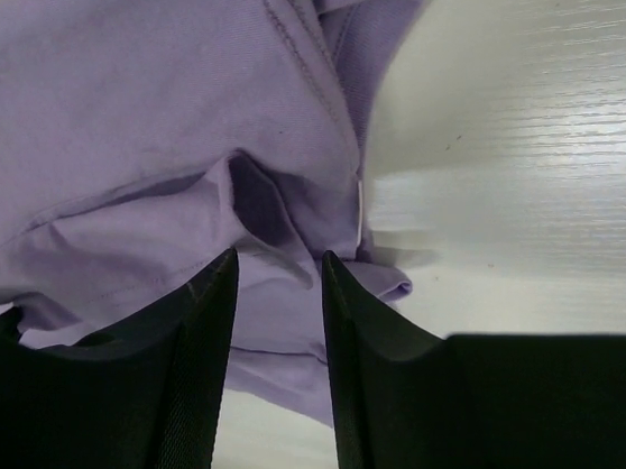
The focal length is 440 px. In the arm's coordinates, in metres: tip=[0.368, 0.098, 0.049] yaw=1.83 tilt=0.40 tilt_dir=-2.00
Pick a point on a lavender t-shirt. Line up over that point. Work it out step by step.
Lavender t-shirt: pixel (153, 109)
Spot straight below the gripper: (303, 213)
Gap right in the image ≈ -0.062 m
Gap up in the image ≈ 0.033 m
Image right, in the arm's axes = (cos(yaw), sin(yaw)) = (cos(1.83), sin(1.83)) = (-0.256, 0.967)
Image up, in the arm's axes = (-sin(yaw), cos(yaw)) = (-0.967, -0.256)
Move = gap right × image right + gap up × image up = -0.062 × (-0.256, 0.967) + 0.033 × (-0.967, -0.256) = (-0.016, -0.068) m
Target = tip + move = (0.368, 0.098) + (-0.016, -0.068) = (0.352, 0.030) m
Distance to move = √((-0.016)² + (-0.068)²) = 0.070 m
Lined up before the move (within 0.02 m)? 0.070 ≥ 0.02, so no
